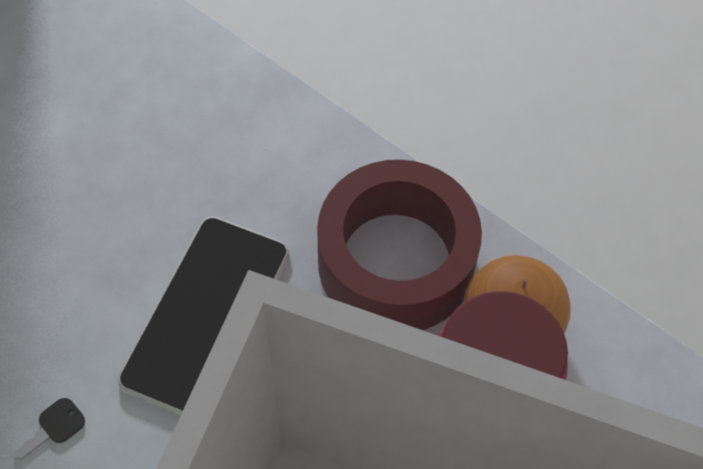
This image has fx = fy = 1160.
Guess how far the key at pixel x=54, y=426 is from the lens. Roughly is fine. That's 30 inches.
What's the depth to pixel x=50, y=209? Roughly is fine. I'd say 33 inches.
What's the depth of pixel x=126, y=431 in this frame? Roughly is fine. Approximately 30 inches.
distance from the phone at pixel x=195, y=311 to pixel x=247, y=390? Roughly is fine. Straight line: 8 inches.
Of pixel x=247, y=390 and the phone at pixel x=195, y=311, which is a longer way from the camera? Farther: the phone at pixel x=195, y=311
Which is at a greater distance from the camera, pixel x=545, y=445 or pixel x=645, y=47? Pixel x=645, y=47 is further.
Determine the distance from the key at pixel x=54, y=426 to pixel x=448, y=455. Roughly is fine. approx 11 inches
